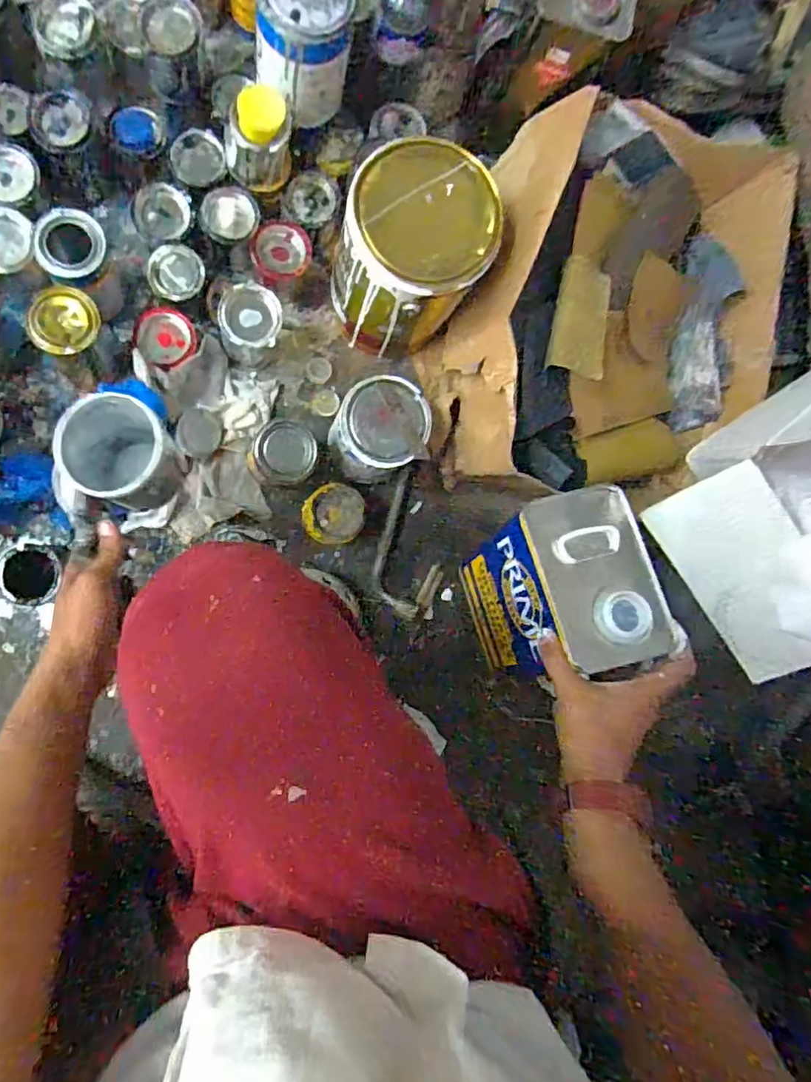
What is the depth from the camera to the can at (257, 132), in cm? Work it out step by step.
Edges: (258, 83), (258, 195)
True span across the line of sight ≈ 13.0 cm
Span in the image = 195 − 83 = 112 px
Focal length ≈ 580 px
Distance = focal length × true span ÷ span in the image = 580 × 13.0 ÷ 112 = 67.3 cm
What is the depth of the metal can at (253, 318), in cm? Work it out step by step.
Edges: (250, 281), (250, 366)
True span across the line of sight ≈ 10.7 cm
Span in the image = 366 − 281 = 85 px
Distance = focal length × true span ÷ span in the image = 580 × 10.7 ÷ 85 = 73.0 cm
